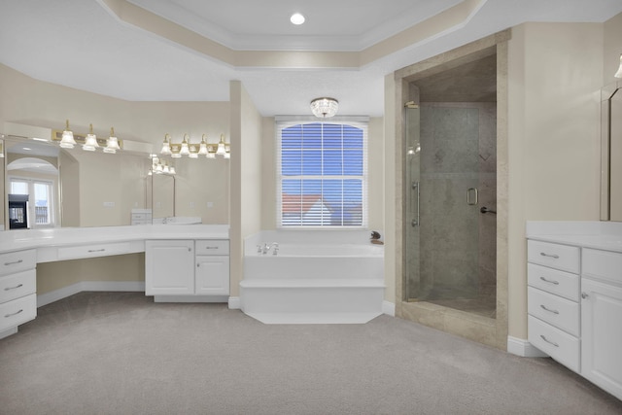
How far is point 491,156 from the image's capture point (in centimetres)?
355

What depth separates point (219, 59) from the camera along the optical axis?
284 cm

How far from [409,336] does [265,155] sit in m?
3.13

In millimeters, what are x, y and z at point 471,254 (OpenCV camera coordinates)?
(1929, 559, 3586)

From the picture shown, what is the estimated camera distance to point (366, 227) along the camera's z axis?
4.54 m

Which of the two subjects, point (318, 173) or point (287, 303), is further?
point (318, 173)

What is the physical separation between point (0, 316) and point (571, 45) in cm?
484

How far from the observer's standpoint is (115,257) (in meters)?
3.89

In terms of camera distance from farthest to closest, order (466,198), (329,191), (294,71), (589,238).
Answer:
1. (329,191)
2. (466,198)
3. (294,71)
4. (589,238)

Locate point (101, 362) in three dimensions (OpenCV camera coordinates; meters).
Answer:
(-1.48, 1.09, 2.12)

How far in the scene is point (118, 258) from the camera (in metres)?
3.88

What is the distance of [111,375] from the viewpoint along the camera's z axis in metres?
1.94

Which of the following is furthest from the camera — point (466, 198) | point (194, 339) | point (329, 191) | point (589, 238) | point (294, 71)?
point (329, 191)

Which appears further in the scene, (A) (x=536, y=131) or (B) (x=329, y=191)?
(B) (x=329, y=191)

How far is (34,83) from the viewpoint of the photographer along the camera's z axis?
3.22 m

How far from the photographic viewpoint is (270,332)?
2594 mm

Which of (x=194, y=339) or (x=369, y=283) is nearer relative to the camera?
(x=194, y=339)

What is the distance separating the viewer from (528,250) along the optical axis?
7.18ft

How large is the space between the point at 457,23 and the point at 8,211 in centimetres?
444

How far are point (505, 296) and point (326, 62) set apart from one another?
2.60 meters

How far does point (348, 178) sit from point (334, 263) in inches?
67.8

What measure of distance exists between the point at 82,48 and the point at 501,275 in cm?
402

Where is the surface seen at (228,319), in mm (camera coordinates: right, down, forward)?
(-804, 1094, 2928)
